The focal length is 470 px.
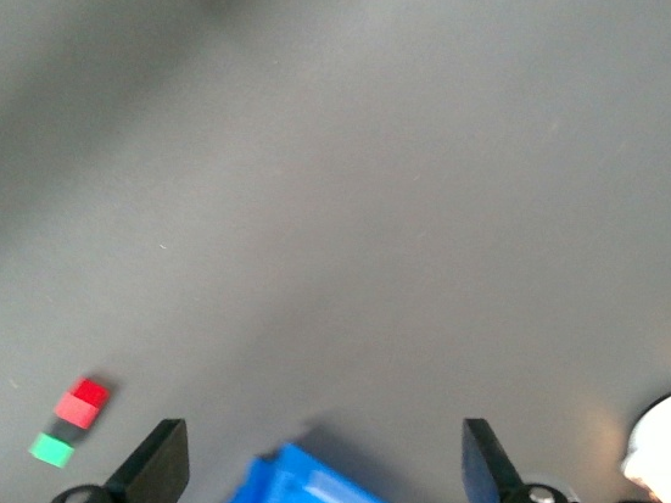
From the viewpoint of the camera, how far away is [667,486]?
1.942 feet

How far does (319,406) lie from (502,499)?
519mm

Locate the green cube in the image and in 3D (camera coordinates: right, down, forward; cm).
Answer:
(51, 450), at (-35.0, 24.5, 57.5)

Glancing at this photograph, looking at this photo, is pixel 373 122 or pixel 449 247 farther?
pixel 449 247

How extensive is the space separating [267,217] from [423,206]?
175 millimetres

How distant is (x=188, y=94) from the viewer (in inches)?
18.96

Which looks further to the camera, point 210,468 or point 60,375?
point 210,468

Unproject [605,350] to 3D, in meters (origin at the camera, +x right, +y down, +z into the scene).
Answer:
(0.361, 0.132, 0.612)

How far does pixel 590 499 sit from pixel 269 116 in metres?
0.719

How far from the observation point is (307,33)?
1.550 feet

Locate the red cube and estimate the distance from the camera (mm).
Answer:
[82,403], 552 mm

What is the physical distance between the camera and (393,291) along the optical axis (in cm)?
56.3

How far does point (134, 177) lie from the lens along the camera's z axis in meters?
0.502

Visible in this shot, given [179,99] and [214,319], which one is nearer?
[179,99]

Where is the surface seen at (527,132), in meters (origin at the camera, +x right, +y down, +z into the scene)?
(0.212, -0.131, 0.518)

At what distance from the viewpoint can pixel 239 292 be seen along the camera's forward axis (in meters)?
0.549

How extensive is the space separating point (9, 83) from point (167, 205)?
0.182m

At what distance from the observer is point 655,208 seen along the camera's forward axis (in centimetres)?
55.6

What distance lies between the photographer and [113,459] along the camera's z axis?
0.607 meters
